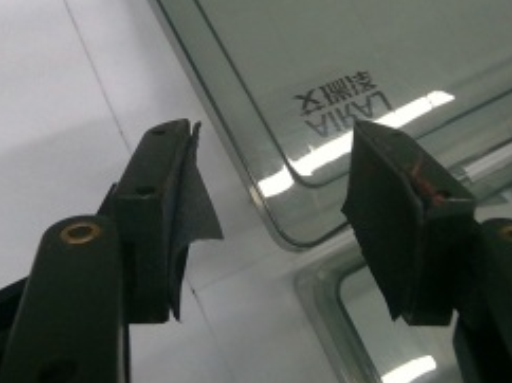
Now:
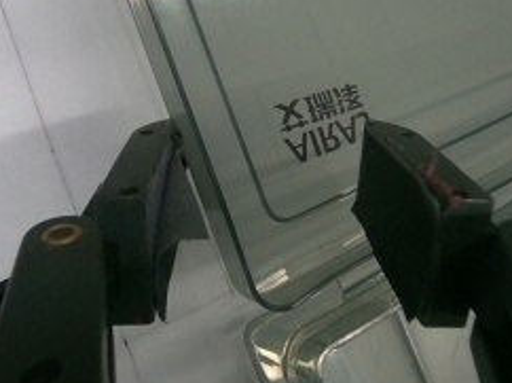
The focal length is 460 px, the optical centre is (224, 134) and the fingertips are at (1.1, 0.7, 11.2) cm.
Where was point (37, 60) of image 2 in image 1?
[102, 56]
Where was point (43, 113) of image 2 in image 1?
[110, 100]
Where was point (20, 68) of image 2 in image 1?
[89, 65]
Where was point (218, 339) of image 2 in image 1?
[276, 286]
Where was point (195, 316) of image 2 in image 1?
[254, 268]
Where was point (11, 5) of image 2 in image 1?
[78, 12]
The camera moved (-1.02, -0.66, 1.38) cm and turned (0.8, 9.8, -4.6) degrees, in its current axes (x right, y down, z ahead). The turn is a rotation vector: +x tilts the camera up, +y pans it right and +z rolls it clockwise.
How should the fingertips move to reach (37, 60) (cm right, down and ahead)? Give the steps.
Same point in image 1: (102, 56)
Lens distortion: small, but there's too little parallax to triangulate reliably
Depth by eye ≈ 12.3 cm
Right of the camera = (x − centre x) × depth / focal length = (37 − 224) × 12.3 / 460 = -5.0 cm
Down from the camera = (y − centre y) × depth / focal length = (60 − 134) × 12.3 / 460 = -2.0 cm
From the fingertips = (right, down, depth) − fingertips = (-5.0, -2.0, 12.3) − (1.1, 0.7, 11.2) = (-6.1, -2.7, 1.1) cm
Between the fingers? no
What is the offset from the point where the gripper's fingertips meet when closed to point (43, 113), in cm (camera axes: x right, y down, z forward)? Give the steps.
Same point in image 1: (110, 100)
Lens distortion: small
Without the rotation = (110, 100) rotated by (-0.8, -9.8, 4.6) degrees = (25, 92)
Shift in y = 92 − 113 = -21 px
Pixels from centre = 92 − 134 = -42 px
Depth = (focal length × move down − pixels from centre × move ahead) / shift = (460 × (-0.66) − (-42) × 1.38) / (-21) = (-303.6 − (-57.96)) / (-21) = -245.64 / (-21) = 11.7 cm
Right of the camera = (x − centre x) × depth / focal length = (43 − 224) × 11.7 / 460 = -4.6 cm
Down from the camera = (y − centre y) × depth / focal length = (113 − 134) × 11.7 / 460 = -0.5 cm
From the fingertips = (right, down, depth) − fingertips = (-4.6, -0.5, 11.7) − (1.1, 0.7, 11.2) = (-5.7, -1.2, 0.5) cm
Between the fingers? no
